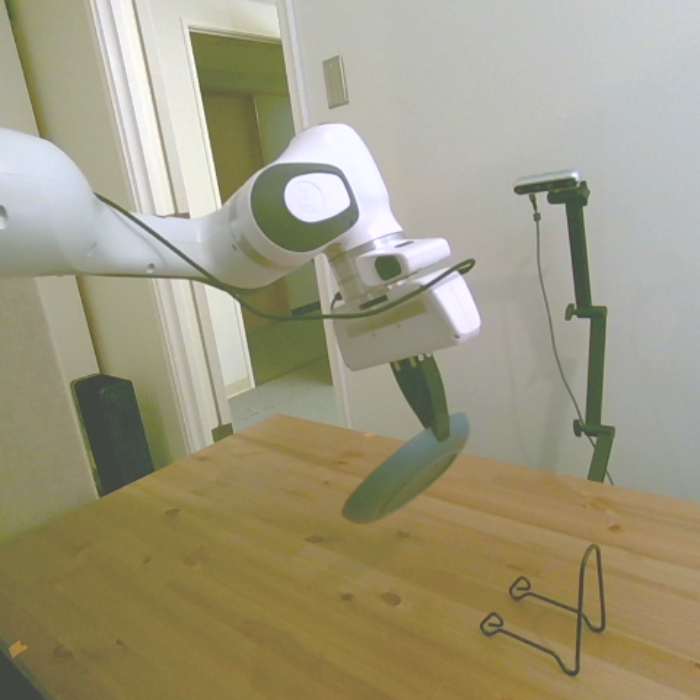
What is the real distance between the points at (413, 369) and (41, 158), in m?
0.382
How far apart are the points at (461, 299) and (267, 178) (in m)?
0.209
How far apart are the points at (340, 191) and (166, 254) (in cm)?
18.1
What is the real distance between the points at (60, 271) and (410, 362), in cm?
33.8
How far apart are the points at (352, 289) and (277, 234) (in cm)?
11.0
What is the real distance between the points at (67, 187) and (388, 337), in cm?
32.9
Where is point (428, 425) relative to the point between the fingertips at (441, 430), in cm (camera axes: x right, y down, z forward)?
-1.5, -0.7, -0.5
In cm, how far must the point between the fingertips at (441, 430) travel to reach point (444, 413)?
2.2
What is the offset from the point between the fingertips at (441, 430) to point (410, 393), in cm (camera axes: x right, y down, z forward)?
-3.4, -4.2, -0.1
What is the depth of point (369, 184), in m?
0.573
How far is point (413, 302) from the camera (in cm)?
56.7
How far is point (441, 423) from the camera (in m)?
0.617
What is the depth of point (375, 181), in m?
0.579
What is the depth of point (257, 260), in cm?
54.6
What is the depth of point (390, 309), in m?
0.598
